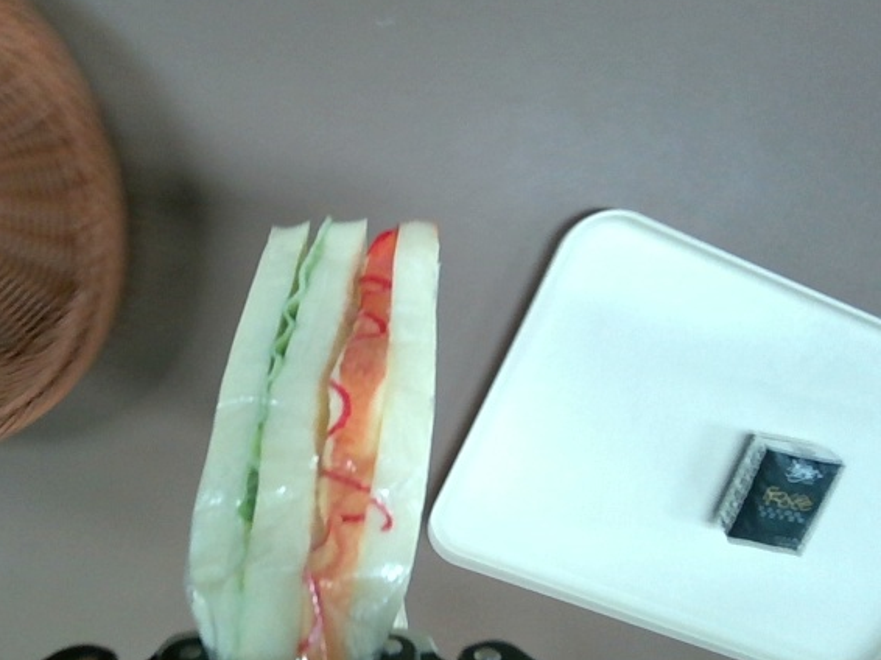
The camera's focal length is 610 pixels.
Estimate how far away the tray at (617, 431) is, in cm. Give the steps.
Actual size ~ 27.1 cm
Edges: (644, 626), (764, 271)
Apparent size = sqrt((764 - 644)**2 + (626 - 271)**2) = 375 px
Depth = focal length * actual size / apparent size = 610 * 27.1 / 375 = 44.1 cm
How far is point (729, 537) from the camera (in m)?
0.415
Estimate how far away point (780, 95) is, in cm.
34.8
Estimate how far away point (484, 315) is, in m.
0.388
